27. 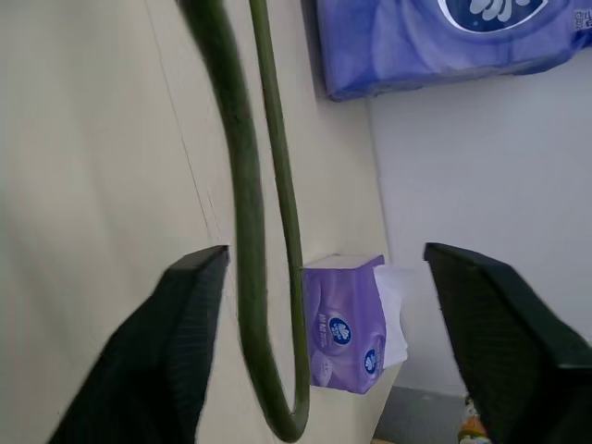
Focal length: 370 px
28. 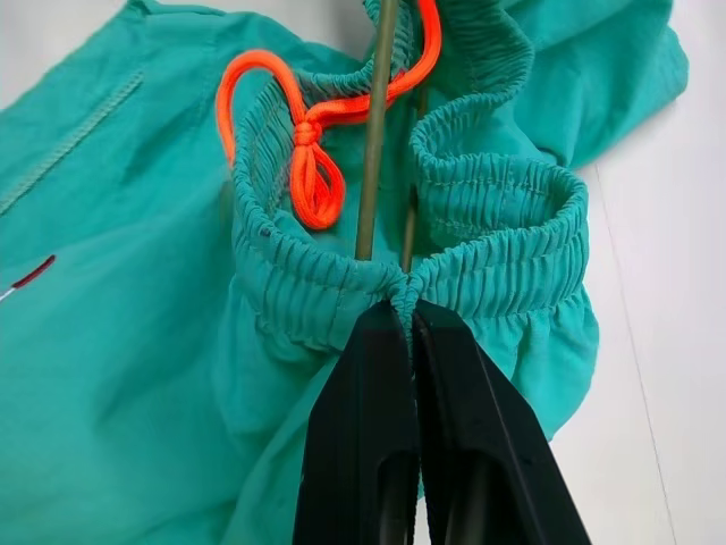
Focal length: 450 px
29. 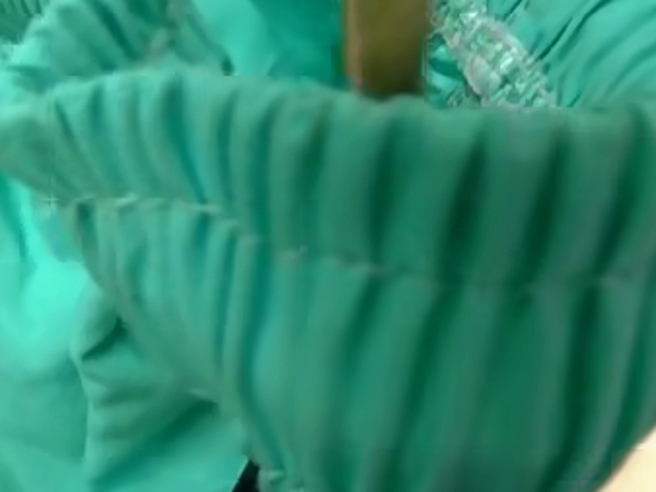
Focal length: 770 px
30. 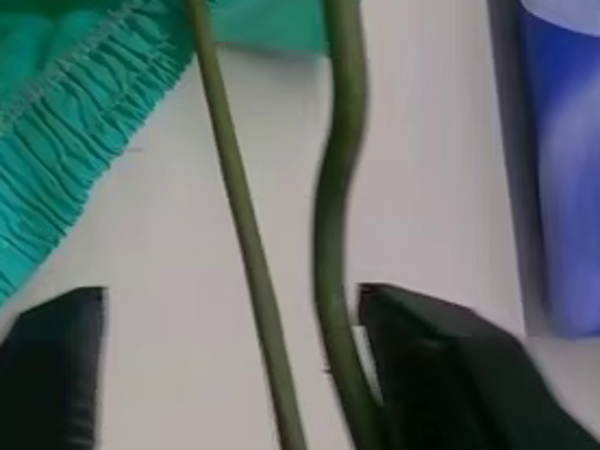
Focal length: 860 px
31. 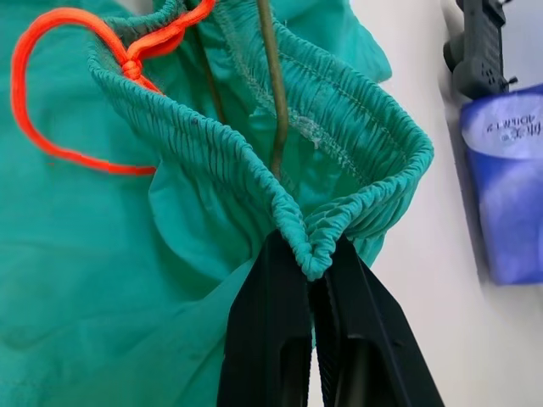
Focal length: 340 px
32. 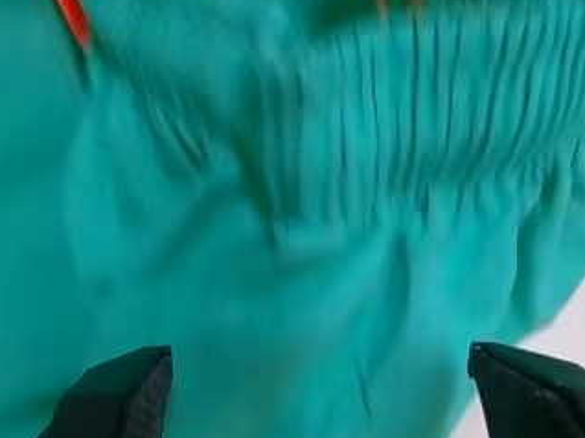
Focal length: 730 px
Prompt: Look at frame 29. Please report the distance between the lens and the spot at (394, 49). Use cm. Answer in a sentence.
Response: It's roughly 7.0cm from the lens.

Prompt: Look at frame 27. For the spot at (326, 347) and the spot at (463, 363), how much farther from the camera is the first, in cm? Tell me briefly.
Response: Just about 26.1cm.

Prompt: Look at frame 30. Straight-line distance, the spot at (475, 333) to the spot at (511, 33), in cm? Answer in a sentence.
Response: It's about 46.6cm.

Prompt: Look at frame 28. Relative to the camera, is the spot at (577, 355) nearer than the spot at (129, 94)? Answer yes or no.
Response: yes

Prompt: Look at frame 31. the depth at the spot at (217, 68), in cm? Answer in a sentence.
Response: It's about 16.3cm away.

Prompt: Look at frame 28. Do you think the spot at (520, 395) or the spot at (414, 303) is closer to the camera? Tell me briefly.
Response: the spot at (520, 395)

